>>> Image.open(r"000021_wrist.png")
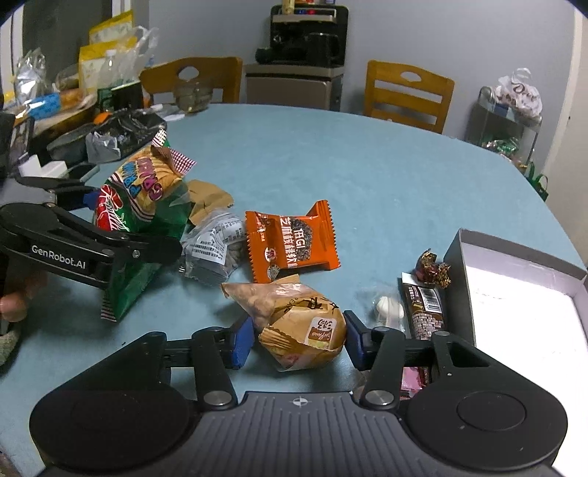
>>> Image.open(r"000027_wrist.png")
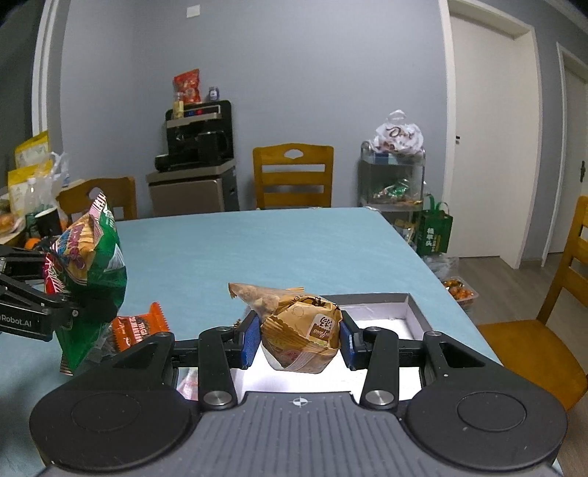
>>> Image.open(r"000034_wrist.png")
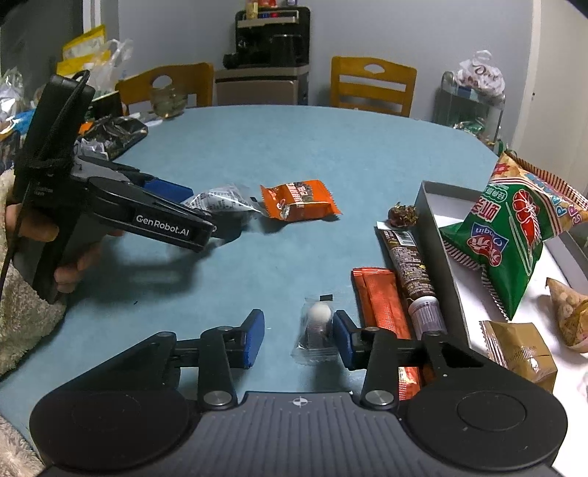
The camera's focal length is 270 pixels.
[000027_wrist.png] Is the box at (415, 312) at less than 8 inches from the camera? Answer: no
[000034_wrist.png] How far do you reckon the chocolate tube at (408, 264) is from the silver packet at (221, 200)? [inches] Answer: As the crow flies, the chocolate tube at (408, 264) to the silver packet at (221, 200) is 6 inches.
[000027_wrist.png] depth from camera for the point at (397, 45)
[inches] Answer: Seen from the camera, the point at (397, 45) lies at a depth of 48 inches.
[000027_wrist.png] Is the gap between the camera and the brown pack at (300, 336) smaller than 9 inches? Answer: yes
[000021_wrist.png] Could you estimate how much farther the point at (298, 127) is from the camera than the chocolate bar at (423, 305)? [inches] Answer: Behind the chocolate bar at (423, 305), at a greater camera distance, sits the point at (298, 127), by 13 inches.
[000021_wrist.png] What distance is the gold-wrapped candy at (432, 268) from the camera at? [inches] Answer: The depth at the gold-wrapped candy at (432, 268) is 8 inches.
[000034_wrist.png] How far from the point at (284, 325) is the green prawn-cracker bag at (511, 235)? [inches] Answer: The point at (284, 325) lies at a distance from the green prawn-cracker bag at (511, 235) of about 7 inches.
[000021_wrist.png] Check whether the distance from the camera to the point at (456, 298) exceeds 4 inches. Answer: yes
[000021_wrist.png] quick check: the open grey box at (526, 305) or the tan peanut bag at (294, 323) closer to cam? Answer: The nearer to the camera, of the open grey box at (526, 305) and the tan peanut bag at (294, 323), is the tan peanut bag.
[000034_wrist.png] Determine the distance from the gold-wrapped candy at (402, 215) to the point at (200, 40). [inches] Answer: The real-world distance between the gold-wrapped candy at (402, 215) and the point at (200, 40) is approximately 70 inches.
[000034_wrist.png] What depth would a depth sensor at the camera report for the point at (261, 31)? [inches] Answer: From the lens, the point at (261, 31) is about 43 inches away.
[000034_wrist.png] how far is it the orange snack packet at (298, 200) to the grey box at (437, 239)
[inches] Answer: The estimated distance from the grey box at (437, 239) to the orange snack packet at (298, 200) is 5 inches.
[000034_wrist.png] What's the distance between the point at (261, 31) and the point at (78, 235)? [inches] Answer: The 3D distance between the point at (261, 31) and the point at (78, 235) comes to 59 inches.
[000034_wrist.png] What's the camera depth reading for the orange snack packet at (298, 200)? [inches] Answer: The photo places the orange snack packet at (298, 200) at a depth of 10 inches.
